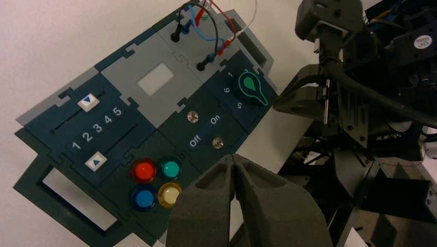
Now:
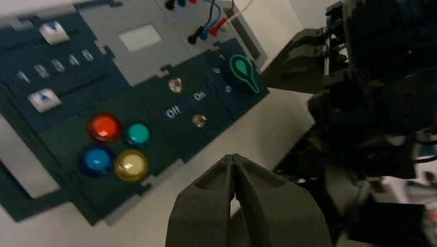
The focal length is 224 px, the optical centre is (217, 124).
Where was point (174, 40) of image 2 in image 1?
[185, 72]
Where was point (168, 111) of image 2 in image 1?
[191, 142]
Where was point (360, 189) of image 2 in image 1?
[370, 168]
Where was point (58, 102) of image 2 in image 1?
[105, 159]
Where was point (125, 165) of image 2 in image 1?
[166, 197]
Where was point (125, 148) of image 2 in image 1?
[162, 183]
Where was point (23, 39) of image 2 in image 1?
[67, 113]
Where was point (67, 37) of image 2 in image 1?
[98, 101]
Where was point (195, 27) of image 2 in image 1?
[202, 54]
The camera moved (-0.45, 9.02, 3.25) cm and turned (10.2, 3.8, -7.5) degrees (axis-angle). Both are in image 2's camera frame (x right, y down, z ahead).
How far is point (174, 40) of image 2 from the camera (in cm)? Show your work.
Same point in image 1: (185, 72)
Lens distortion: small
Without the rotation = (185, 72) rotated by (-10.2, -3.8, 7.5) degrees = (175, 108)
Disparity in y = 108 − 40 = 68 px
Pixels from centre = 108 − 124 = -16 px
Depth = (focal length × move down − pixels from centre × move ahead) / disparity = (224 × 9.02 − (-16) × 3.25) / 68 = (2020.48 − (-52)) / 68 = 2072.48 / 68 = 30.5 cm
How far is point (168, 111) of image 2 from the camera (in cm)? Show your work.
Same point in image 1: (191, 142)
Lens distortion: small
Without the rotation = (191, 142) rotated by (-10.2, -3.8, 7.5) degrees = (170, 179)
Disparity in y = 179 − 111 = 68 px
Pixels from centre = 179 − 124 = 55 px
Depth = (focal length × move down − pixels from centre × move ahead) / disparity = (224 × 9.02 − 55 × 3.25) / 68 = (2020.48 − 178.75) / 68 = 1841.73 / 68 = 27.1 cm
